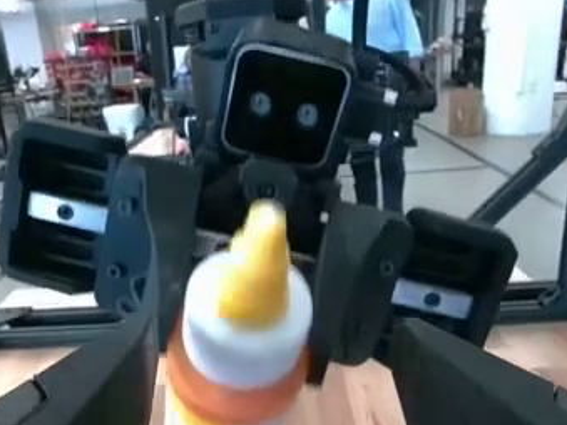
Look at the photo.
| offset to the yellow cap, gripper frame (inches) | left 0.3, up 0.4, forward 0.1 |
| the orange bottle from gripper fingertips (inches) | 0.4 |
